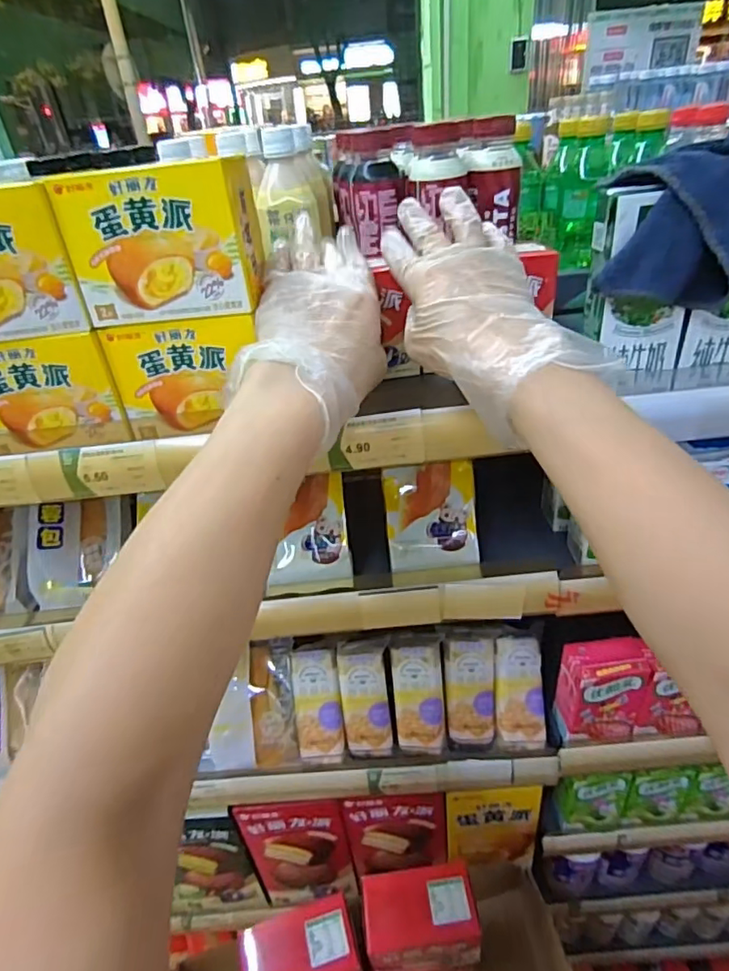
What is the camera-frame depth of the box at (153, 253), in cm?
35.1
